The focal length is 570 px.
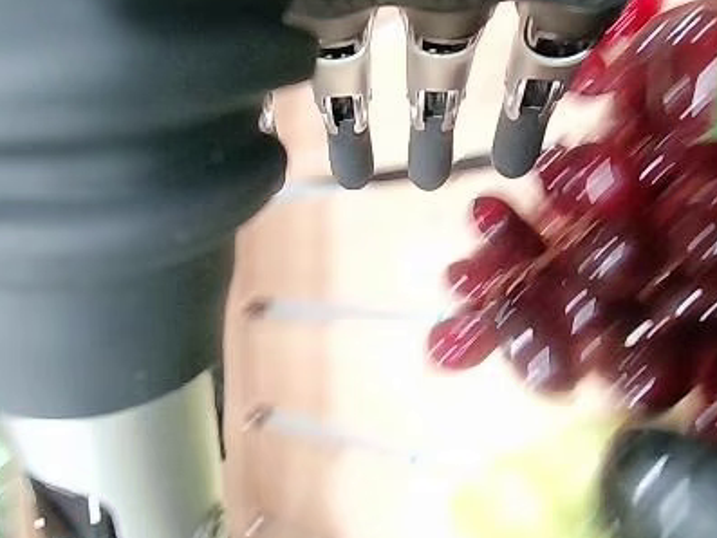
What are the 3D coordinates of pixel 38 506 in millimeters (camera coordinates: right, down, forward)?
(-45, 33, 77)

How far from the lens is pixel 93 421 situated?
2.73 inches

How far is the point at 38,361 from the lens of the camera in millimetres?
64

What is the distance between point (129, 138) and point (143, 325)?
2.3 cm

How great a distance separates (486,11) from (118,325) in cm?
10.3

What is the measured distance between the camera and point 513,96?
15.0cm

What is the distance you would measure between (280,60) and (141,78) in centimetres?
1.5

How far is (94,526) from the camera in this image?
0.076 m

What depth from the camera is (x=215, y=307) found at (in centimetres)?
7.1

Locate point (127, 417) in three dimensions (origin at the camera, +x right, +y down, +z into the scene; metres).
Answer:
(-0.029, 0.019, 0.070)

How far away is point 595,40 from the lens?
130 millimetres

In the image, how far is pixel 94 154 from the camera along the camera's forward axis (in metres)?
0.050

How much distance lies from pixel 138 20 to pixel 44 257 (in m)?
0.024

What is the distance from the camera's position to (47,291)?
58 mm

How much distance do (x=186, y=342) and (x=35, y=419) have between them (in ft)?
0.070

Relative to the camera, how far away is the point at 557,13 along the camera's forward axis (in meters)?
0.112

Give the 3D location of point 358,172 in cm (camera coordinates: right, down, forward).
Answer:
(0.0, -2.9, 17.8)

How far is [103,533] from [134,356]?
1.20 inches
